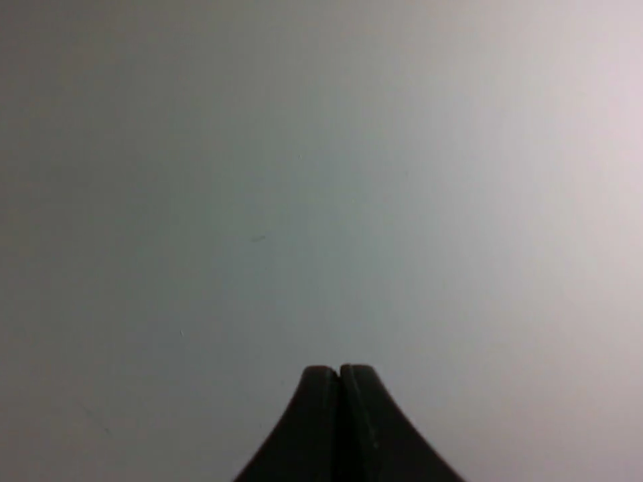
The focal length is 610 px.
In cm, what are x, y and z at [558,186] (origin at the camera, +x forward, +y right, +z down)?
(29.8, 11.5, -2.7)

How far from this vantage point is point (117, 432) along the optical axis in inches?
11.32

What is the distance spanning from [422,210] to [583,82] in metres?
0.101

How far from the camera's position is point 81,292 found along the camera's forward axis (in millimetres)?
284

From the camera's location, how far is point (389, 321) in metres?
0.292

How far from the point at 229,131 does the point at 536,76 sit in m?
0.150

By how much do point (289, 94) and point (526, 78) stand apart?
11.5 centimetres

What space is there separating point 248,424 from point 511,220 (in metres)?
0.161

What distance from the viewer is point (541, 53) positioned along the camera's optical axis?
0.297 metres

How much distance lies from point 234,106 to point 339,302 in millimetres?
105

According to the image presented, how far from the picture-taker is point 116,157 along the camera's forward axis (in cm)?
28.3

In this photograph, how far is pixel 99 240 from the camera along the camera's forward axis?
28.4cm

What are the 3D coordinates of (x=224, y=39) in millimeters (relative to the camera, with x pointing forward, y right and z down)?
(286, -45, -94)

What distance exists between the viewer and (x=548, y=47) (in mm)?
297

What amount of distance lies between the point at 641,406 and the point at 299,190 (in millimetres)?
202

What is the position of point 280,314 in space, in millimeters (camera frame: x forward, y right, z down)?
(289, -20, 35)

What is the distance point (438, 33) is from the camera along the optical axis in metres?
0.293

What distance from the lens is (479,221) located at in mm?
295
